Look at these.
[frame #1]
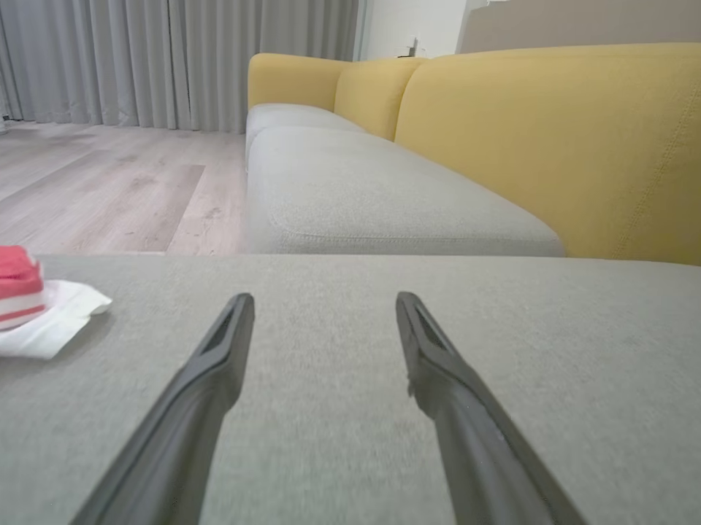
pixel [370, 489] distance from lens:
15cm
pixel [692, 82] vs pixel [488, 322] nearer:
pixel [488, 322]
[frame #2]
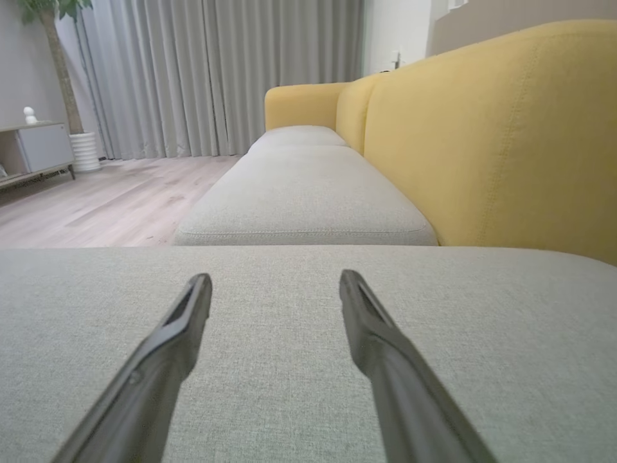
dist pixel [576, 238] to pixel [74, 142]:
357cm
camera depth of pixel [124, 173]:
289cm
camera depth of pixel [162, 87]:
347cm
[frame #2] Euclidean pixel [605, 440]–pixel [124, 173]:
339cm
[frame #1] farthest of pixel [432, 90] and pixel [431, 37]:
pixel [431, 37]
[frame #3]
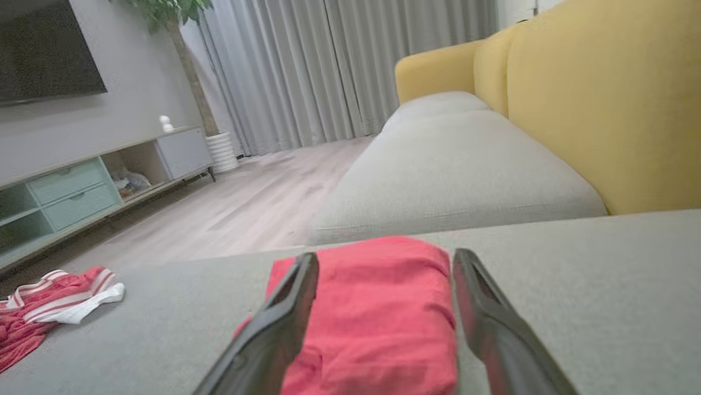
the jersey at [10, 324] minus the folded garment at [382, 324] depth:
19cm
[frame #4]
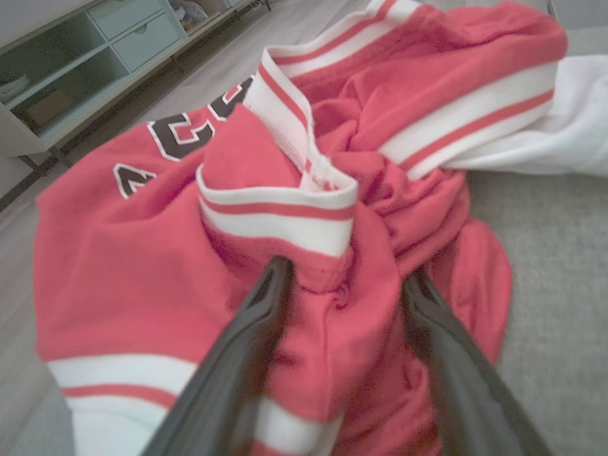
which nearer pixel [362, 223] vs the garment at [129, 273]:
pixel [362, 223]
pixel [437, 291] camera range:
8cm
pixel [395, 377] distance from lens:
7cm
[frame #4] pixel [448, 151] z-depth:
10cm
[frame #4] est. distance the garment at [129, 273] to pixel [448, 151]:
11cm
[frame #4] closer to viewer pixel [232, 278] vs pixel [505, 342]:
pixel [505, 342]
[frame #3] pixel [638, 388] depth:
16cm
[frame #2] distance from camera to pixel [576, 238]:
58cm
